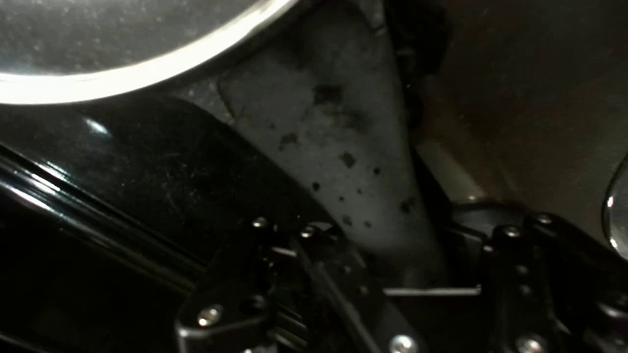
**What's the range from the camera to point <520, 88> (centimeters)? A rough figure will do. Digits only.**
20

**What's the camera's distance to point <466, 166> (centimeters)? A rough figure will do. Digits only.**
23

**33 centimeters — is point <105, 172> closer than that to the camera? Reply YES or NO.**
YES

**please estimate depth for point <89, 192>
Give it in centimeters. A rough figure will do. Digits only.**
27

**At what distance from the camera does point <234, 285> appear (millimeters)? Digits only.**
95

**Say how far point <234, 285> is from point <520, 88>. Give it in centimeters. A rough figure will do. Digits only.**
19

